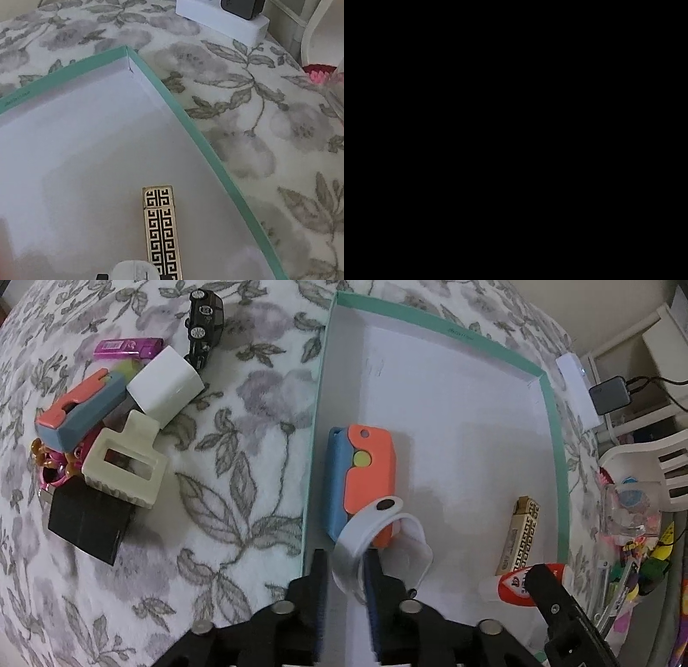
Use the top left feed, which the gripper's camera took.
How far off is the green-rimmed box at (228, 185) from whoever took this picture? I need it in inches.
About 6.9 in

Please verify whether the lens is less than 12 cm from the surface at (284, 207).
No

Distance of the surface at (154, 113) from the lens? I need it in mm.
About 235 mm

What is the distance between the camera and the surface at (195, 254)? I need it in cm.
About 16.9 cm

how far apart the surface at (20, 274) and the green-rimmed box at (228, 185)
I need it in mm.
About 160 mm

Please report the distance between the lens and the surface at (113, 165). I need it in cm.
About 20.5 cm

